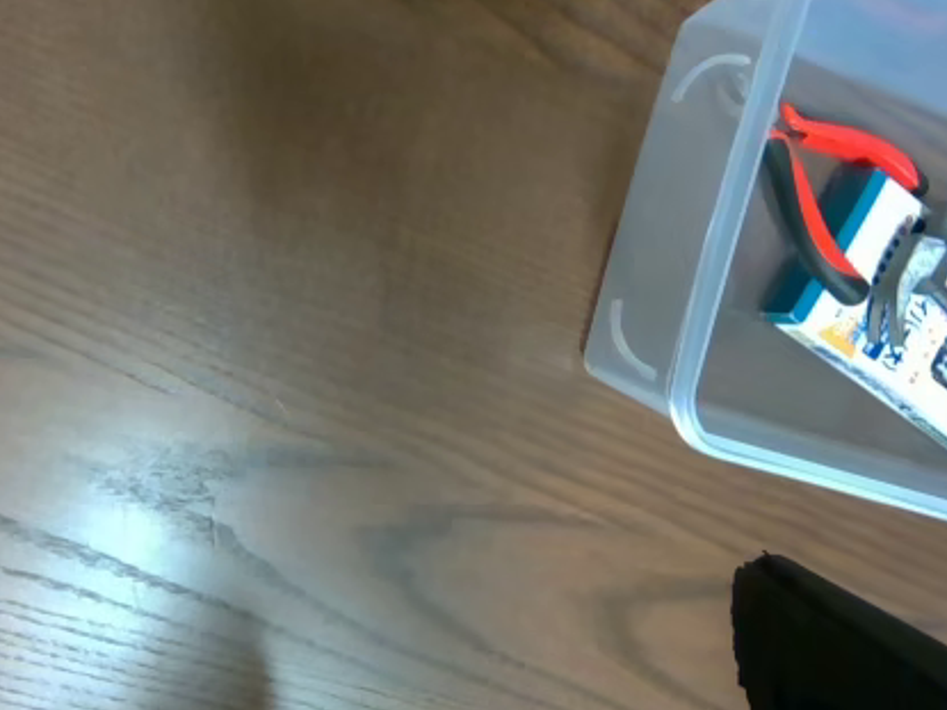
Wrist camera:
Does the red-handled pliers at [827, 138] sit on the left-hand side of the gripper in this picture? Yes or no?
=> No.
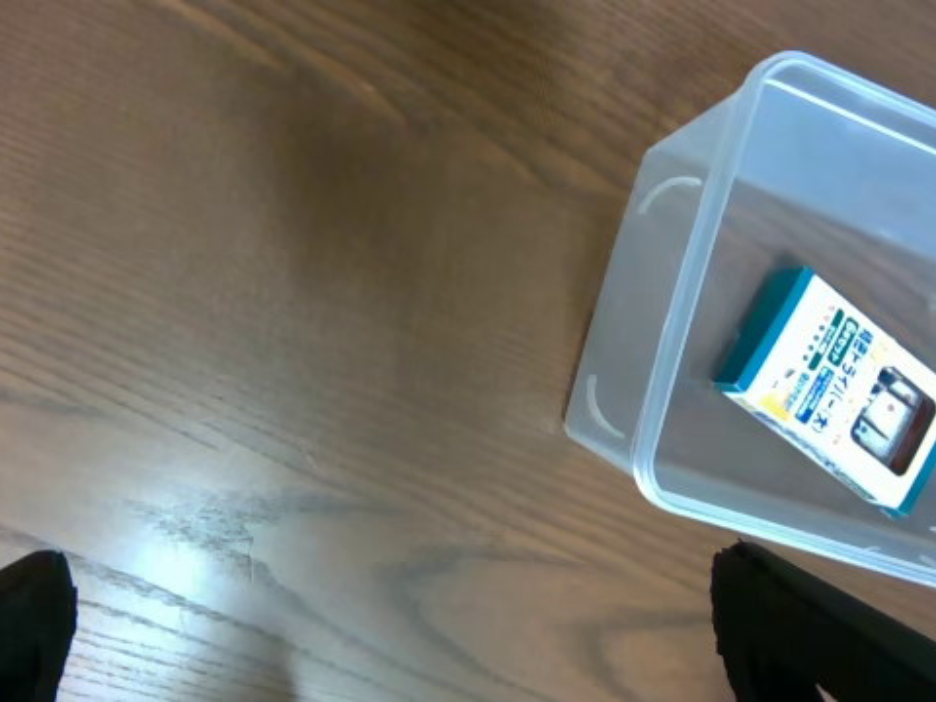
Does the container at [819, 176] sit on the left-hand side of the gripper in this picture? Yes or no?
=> No.
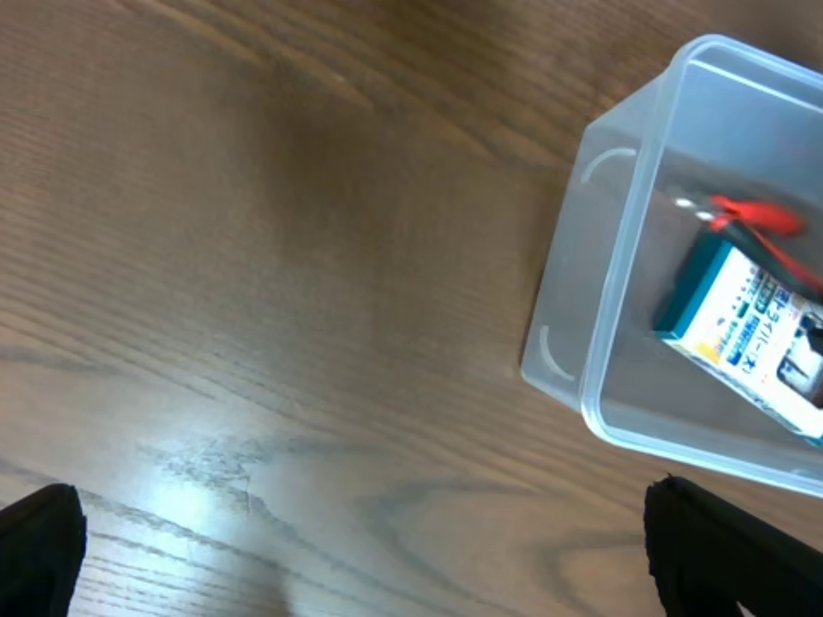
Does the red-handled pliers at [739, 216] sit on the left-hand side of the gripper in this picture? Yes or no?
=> No.
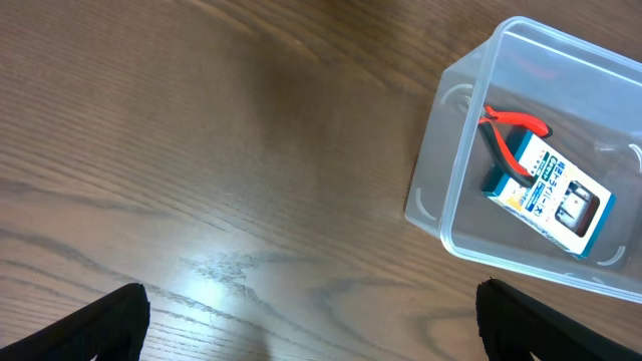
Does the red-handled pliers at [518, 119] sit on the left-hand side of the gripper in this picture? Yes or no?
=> No.
